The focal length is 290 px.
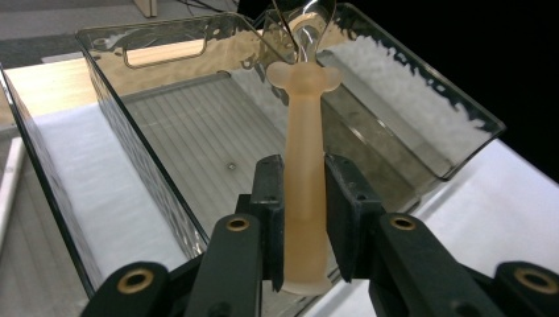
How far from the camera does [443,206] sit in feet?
1.06

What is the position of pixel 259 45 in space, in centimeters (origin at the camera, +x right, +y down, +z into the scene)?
(-2.1, -11.8, 29.7)

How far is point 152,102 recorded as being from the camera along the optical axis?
29.6 cm

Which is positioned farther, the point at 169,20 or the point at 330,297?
the point at 169,20

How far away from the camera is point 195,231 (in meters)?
0.16

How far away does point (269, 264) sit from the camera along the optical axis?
0.08 meters

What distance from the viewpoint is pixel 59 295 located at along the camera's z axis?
181 millimetres

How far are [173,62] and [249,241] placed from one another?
0.940 ft

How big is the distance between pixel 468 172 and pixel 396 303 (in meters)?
0.38

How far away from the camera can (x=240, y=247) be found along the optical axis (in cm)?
6.2

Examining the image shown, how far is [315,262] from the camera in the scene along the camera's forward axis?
0.300 feet

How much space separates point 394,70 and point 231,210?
29.4 centimetres

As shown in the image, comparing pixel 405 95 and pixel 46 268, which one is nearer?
pixel 46 268

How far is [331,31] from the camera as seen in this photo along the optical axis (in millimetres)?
445

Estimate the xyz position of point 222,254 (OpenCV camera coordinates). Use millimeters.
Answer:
(-12, 20, 60)

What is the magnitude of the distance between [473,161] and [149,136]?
40.8cm

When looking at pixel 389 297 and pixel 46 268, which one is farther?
pixel 46 268

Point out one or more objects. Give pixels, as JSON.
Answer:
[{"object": "whisk", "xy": [303, 164]}]
